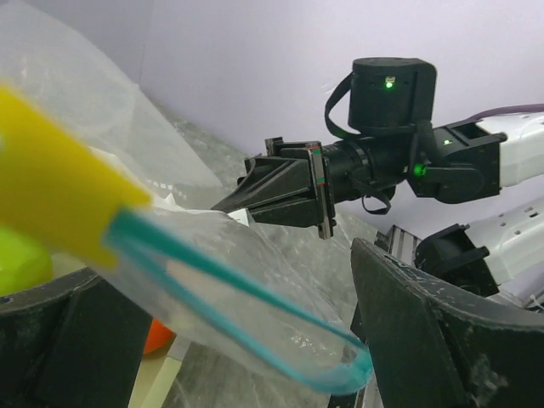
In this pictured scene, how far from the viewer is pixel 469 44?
54.9 centimetres

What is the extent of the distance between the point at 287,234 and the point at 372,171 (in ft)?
0.823

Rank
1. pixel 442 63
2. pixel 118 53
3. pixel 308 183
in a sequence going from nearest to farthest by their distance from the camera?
1. pixel 308 183
2. pixel 442 63
3. pixel 118 53

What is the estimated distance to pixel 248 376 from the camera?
1.031ft

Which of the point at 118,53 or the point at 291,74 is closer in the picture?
the point at 291,74

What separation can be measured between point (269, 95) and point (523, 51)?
44.9 cm

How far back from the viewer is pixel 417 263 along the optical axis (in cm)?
42.3

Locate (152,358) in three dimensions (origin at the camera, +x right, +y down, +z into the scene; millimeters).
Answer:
(-102, 131, 285)

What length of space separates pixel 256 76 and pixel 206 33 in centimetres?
15.0

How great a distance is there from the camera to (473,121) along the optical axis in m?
0.337

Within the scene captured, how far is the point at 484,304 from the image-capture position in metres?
0.079

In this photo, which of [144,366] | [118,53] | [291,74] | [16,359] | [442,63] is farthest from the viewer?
[118,53]

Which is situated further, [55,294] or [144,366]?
[144,366]

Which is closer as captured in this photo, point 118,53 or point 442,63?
point 442,63

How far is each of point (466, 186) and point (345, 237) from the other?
12.47 inches

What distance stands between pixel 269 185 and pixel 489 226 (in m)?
0.289

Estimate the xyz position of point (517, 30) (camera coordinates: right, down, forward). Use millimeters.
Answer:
(386, -276, 517)

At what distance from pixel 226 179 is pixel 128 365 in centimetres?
50.9

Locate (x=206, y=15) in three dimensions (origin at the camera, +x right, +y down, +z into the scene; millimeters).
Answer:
(-140, -411, 712)

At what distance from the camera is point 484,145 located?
29.2cm

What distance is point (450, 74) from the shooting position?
574mm

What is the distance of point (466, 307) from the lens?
0.077 m

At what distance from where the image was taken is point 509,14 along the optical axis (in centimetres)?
51.4
